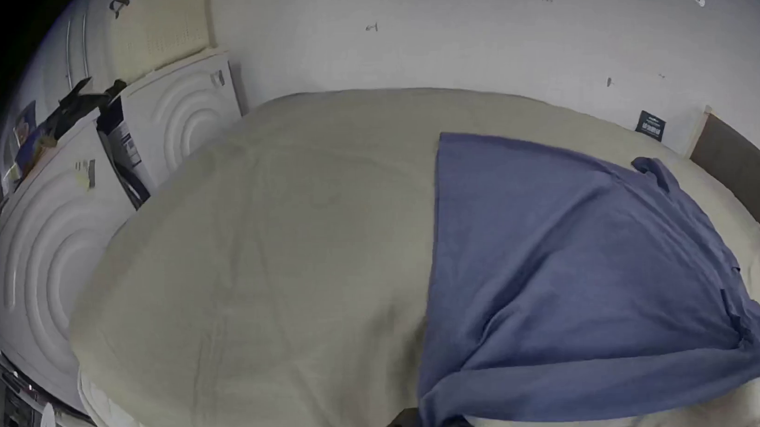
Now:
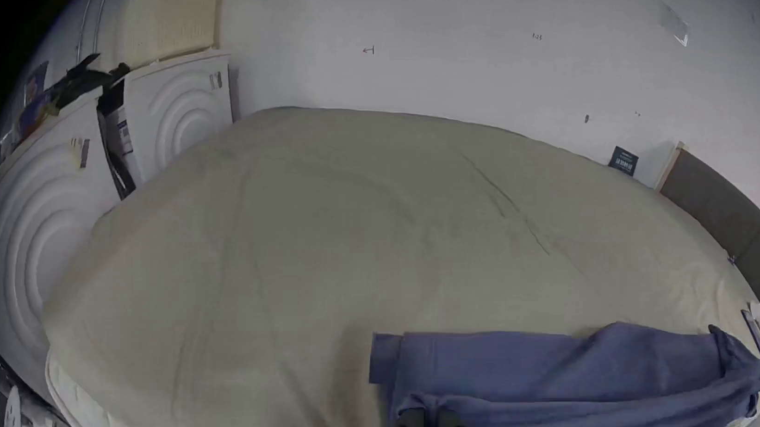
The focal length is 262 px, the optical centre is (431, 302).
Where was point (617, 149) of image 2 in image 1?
[643, 113]
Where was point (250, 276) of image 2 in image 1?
[261, 273]
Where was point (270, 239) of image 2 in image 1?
[280, 233]
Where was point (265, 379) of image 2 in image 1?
[278, 378]
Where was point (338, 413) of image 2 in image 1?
[349, 412]
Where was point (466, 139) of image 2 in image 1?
[483, 108]
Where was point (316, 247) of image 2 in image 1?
[326, 237]
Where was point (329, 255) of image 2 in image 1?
[339, 244]
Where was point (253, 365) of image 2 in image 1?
[266, 365]
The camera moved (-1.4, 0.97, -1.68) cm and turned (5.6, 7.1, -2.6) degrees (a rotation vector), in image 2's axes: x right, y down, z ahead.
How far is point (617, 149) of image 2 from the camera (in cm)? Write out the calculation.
Same point in image 1: (643, 113)
Lens distortion: too large to triangulate
Estimated depth ≈ 94.5 cm
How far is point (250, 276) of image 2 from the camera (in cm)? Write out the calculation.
Same point in image 1: (261, 273)
Lens distortion: too large to triangulate
Estimated depth ≈ 21.9 cm
